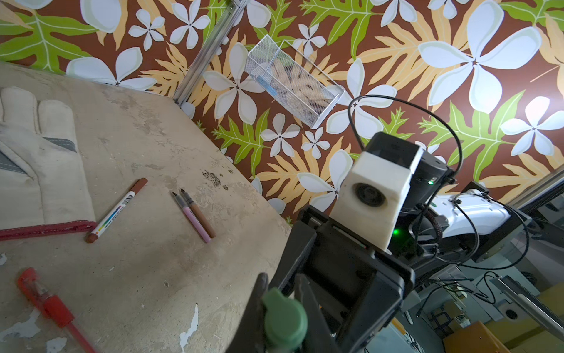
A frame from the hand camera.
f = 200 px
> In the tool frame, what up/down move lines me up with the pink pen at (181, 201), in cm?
Down by 13.6 cm
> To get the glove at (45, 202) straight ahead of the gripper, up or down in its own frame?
Down
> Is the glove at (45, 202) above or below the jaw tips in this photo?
Above
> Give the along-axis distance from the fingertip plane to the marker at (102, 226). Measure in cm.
~15.0 cm
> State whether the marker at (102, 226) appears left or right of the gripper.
Left
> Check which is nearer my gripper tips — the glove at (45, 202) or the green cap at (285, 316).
The green cap
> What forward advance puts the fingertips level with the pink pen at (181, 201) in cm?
~27.3 cm
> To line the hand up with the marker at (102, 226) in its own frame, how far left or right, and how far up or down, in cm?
Left by 23.6 cm, down by 8.9 cm
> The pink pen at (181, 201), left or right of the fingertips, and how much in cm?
Left by 19.6 cm
